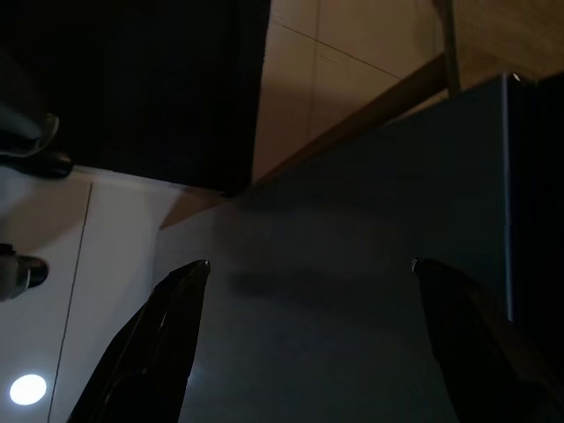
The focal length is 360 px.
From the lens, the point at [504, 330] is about 7 cm away.
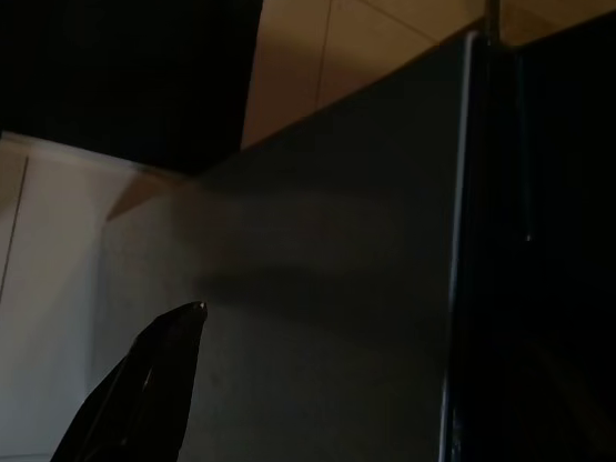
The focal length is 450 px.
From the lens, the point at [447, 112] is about 15 cm away.
